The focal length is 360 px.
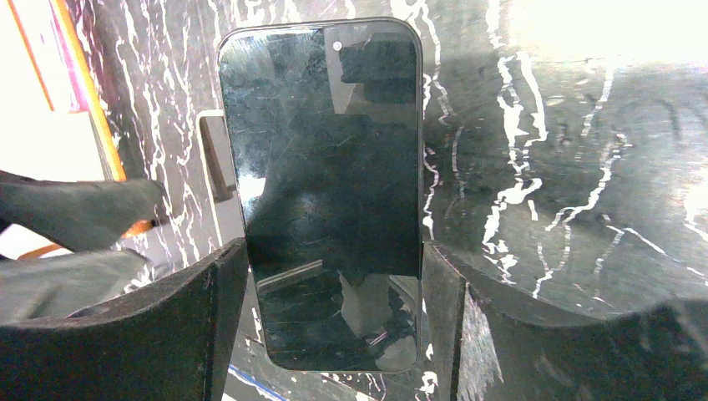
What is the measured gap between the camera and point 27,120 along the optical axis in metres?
0.632

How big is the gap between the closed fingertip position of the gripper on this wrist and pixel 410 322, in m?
0.047

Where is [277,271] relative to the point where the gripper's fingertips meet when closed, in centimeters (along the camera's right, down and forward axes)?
(-2.4, 1.1, 0.2)

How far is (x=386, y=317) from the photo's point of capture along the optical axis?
155mm

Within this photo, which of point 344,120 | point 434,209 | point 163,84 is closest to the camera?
point 344,120

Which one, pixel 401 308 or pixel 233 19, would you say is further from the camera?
pixel 233 19

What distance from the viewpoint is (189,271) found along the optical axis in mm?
105

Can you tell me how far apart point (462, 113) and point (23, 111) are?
774mm

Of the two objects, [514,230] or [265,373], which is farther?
[265,373]

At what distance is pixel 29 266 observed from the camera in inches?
5.86

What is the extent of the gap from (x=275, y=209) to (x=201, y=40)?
247 millimetres

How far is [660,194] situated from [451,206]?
99 millimetres

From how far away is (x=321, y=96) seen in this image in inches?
5.04

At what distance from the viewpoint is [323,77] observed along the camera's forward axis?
0.126 meters

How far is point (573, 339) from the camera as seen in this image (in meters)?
0.048

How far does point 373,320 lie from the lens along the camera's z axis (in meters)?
0.156

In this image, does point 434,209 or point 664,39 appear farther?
point 434,209

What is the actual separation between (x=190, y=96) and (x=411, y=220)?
29.5 centimetres

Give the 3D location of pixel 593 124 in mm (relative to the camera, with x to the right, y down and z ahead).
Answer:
(111, -37, 166)

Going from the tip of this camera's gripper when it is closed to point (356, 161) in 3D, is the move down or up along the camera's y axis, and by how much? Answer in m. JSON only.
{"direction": "up", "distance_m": 0.033}

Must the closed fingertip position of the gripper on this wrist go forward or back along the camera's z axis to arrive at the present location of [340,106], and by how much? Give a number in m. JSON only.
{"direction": "back", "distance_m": 0.021}

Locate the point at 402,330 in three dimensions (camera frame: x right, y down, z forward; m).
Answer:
(0.021, 0.055, 0.157)

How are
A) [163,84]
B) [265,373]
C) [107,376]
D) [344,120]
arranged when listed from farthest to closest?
[265,373] > [163,84] > [344,120] > [107,376]

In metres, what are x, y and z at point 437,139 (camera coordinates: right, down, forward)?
(0.049, -0.038, 0.213)

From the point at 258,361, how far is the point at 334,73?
39.2 cm

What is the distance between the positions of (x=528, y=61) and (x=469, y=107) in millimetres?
35

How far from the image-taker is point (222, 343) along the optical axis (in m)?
0.115
